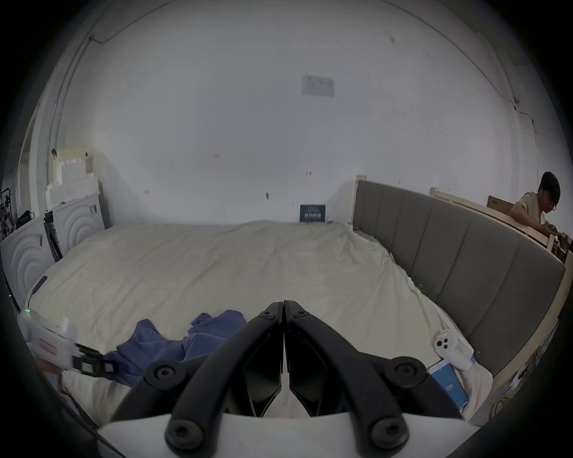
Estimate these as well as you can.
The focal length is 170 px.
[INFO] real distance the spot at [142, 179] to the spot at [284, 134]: 114.9 cm.
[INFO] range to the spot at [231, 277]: 54.3 cm.
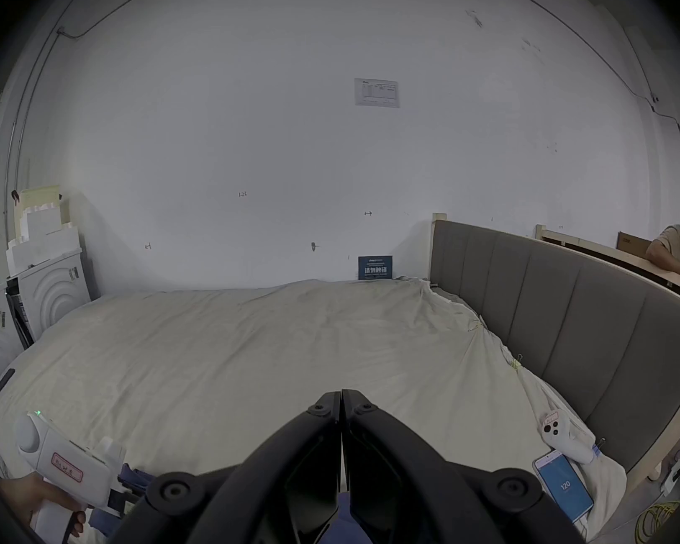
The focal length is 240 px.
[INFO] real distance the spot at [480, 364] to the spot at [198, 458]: 62.2 cm.
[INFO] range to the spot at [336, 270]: 120.7 cm.
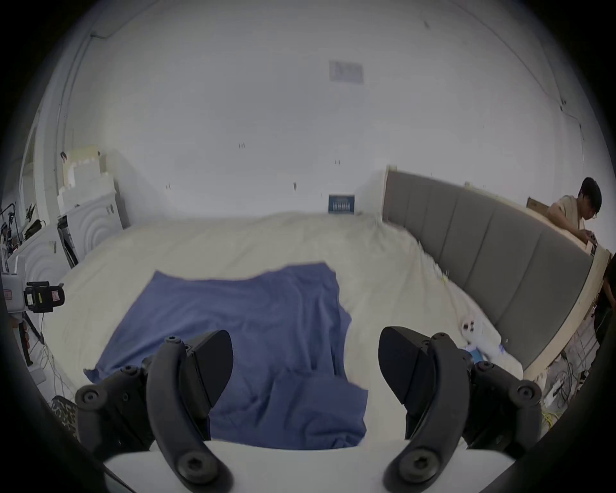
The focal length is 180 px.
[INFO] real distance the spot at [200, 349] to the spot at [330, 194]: 119.4 cm.
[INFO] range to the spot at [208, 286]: 48.7 cm.
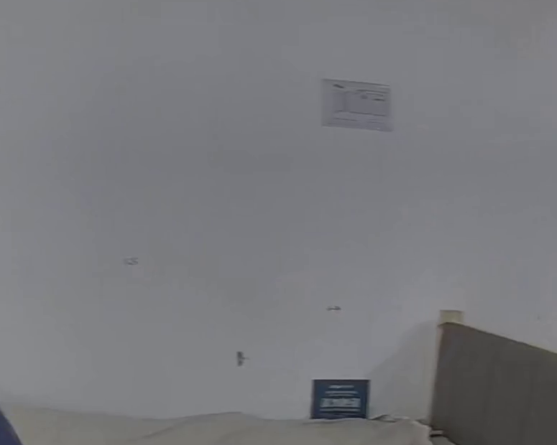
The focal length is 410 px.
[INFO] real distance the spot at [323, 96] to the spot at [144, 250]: 72.0 cm.
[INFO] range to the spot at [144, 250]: 117.8 cm.
